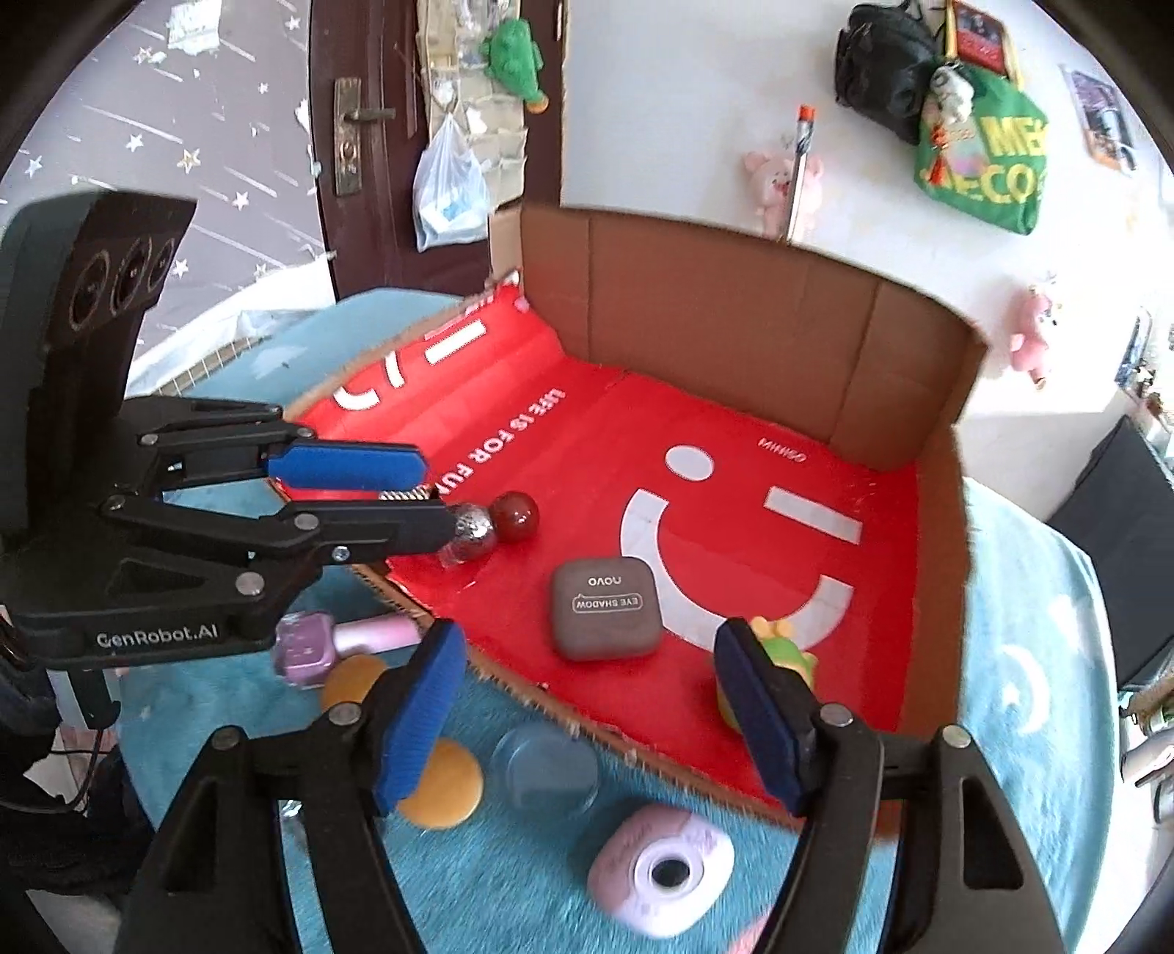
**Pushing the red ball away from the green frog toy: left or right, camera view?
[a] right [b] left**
b

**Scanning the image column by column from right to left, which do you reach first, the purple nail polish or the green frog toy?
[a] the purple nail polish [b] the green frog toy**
b

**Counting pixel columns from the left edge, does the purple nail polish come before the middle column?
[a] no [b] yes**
b

